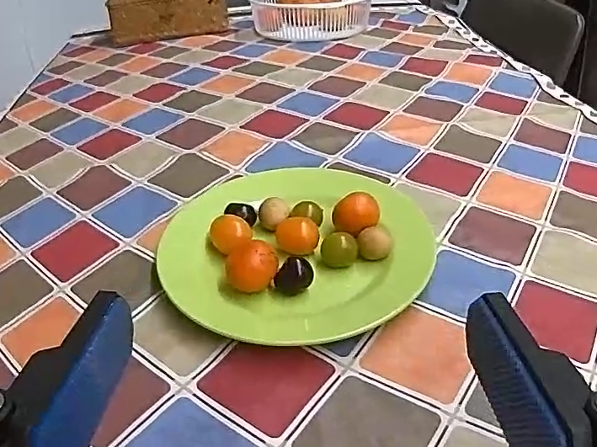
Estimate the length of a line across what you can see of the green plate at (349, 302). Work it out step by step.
Physical size: about 21.7 cm
Opposite edges: (157, 257), (435, 257)
Size in the image = 435 - 157 = 278 px
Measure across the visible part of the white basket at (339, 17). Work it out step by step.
Physical size: about 23.2 cm
Opposite edges: (251, 13), (369, 9)
Size in the image = sqrt((369 - 251)^2 + (13 - 9)^2) = 118 px
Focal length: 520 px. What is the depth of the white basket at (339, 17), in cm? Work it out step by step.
Depth = focal length * physical size / size in the image = 520 * 23.2 / 118 = 102.2 cm
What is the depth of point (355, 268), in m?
0.394
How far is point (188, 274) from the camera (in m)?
0.383
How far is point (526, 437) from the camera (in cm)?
8.2
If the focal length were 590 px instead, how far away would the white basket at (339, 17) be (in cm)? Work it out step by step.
Depth = focal length * physical size / size in the image = 590 * 23.2 / 118 = 116.0 cm
